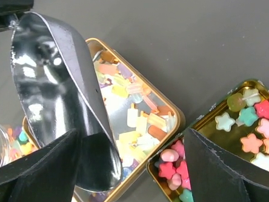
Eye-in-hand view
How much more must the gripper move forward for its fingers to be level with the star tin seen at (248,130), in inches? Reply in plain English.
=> Along where the gripper points, the separation between its tips and the star tin seen at (248,130) is 3.2in.
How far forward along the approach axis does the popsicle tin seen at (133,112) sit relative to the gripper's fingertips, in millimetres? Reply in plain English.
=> Measured along the approach axis, the fingertips are short of the popsicle tin seen at (133,112) by 138mm.
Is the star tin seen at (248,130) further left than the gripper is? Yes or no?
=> No
